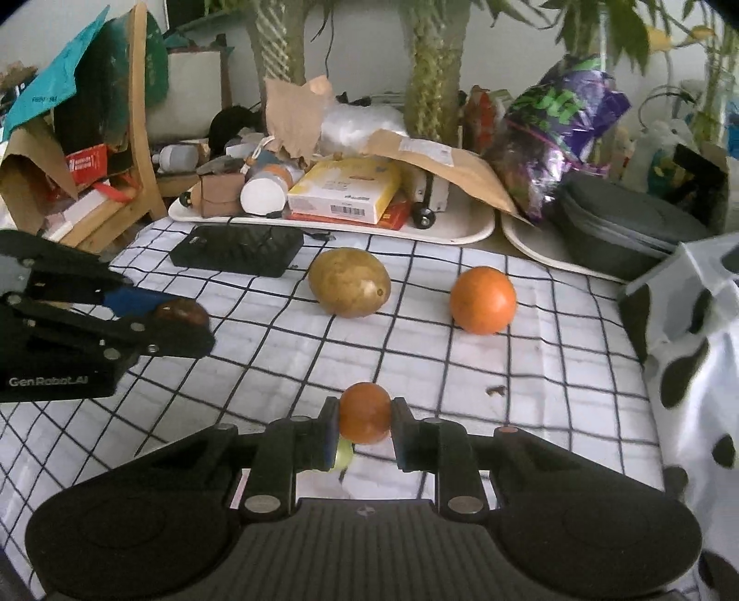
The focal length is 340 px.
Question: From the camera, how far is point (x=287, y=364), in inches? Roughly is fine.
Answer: about 10 inches

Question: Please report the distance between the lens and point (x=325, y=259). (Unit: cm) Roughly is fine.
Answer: about 26 centimeters

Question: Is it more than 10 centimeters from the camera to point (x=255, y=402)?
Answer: yes

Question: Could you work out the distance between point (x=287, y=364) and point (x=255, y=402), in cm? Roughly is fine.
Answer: about 4 centimeters

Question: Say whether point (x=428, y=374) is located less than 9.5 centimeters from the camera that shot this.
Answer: no

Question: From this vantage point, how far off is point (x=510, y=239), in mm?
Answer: about 328 millimeters

